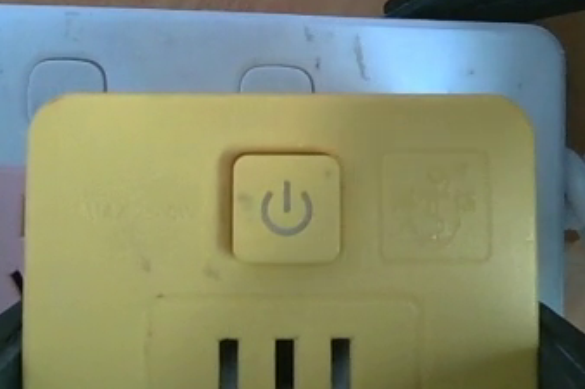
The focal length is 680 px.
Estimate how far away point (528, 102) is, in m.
0.142
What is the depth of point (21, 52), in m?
0.133
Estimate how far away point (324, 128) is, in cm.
8.0
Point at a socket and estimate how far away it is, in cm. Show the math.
Pixel: (343, 365)
Opposite edges: (25, 306), (535, 306)
Size in the image = 535 - 25 = 510 px
True size ~ 5.9 cm
Distance = focal length * true size / size in the image = 680 * 5.9 / 510 = 7.9 cm
